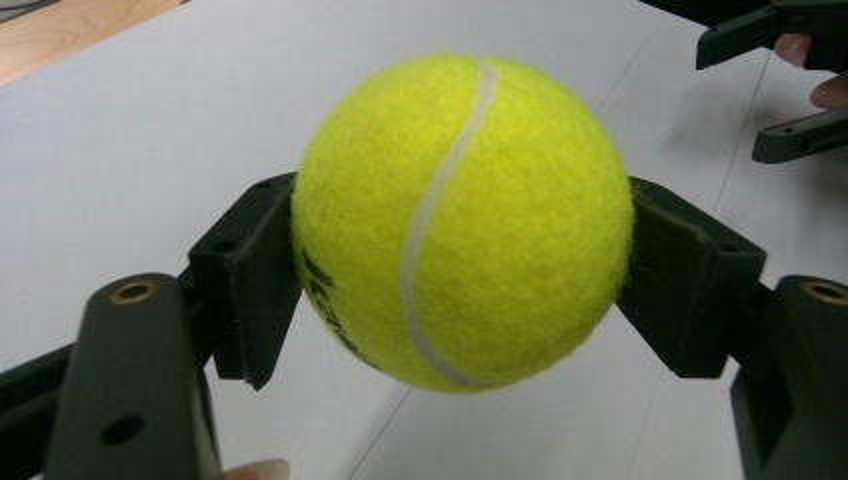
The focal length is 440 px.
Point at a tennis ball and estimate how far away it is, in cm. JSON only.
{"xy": [463, 207], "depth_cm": 5.6}
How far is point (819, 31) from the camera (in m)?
0.249
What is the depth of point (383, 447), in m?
0.171
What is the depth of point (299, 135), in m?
0.259
